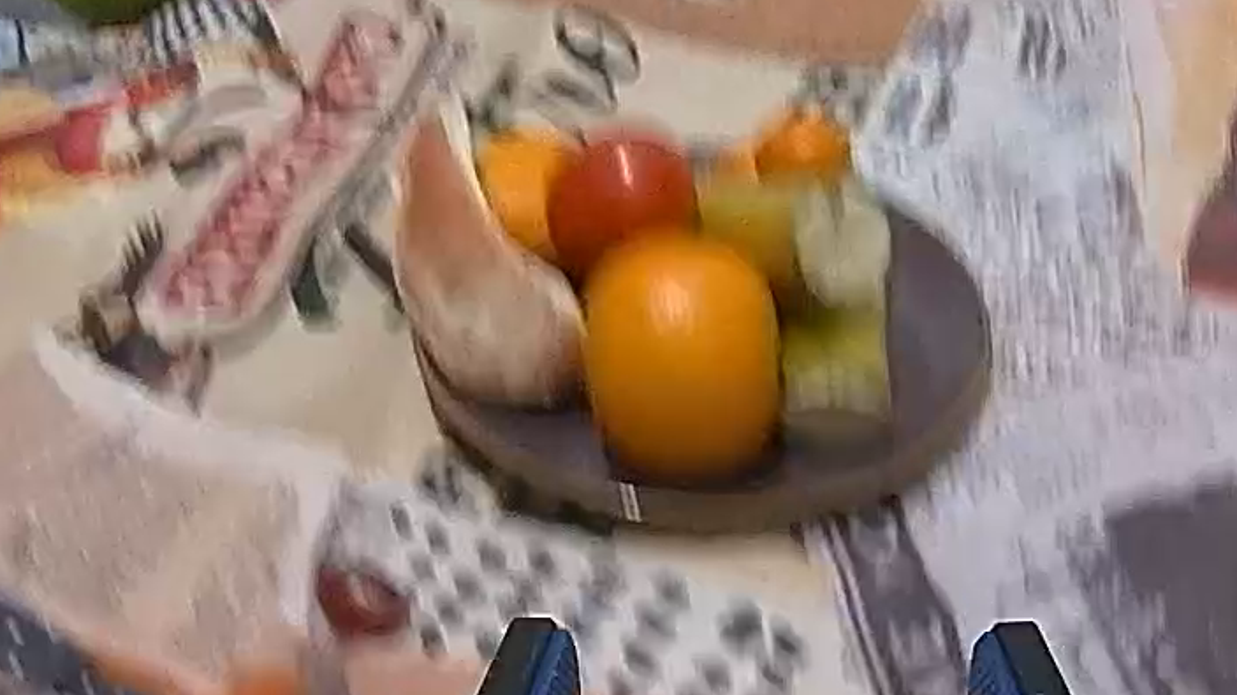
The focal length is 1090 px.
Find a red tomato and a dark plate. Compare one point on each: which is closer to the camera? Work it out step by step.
Red tomato: pixel (625, 180), depth ≈ 31.7 cm
Dark plate: pixel (938, 331), depth ≈ 36.6 cm
Comparison: 31.7 < 36.6
Closer: red tomato
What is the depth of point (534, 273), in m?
0.323
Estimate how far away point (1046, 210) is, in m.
0.431
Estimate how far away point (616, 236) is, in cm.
31.9
